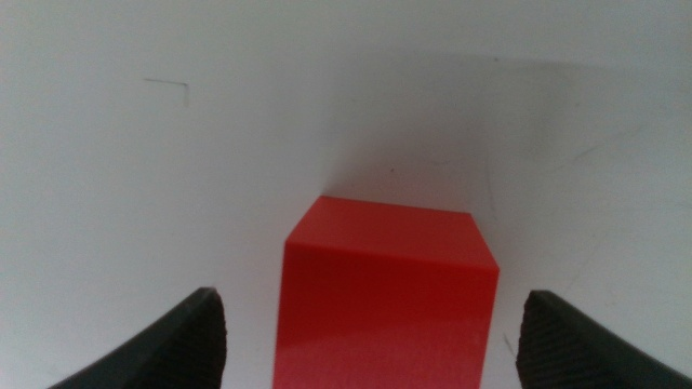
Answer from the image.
Prompt: How far from the camera would you say the red cube at <385, 297> is? Answer in a sentence.
Response: That's 11 cm.

Prompt: How far from the camera would you say the spot at pixel <129, 241> is? Answer in a sentence.
Response: That's 16 cm.

Prompt: How far from the camera would you say the spot at pixel <114, 316> is? Answer in a sentence.
Response: That's 17 cm.

Prompt: How far from the camera would you say the spot at pixel <629, 83> is? Answer in a sentence.
Response: That's 14 cm.

Prompt: How far from the camera would you say the spot at pixel <173, 256> is? Answer in a sentence.
Response: That's 16 cm.

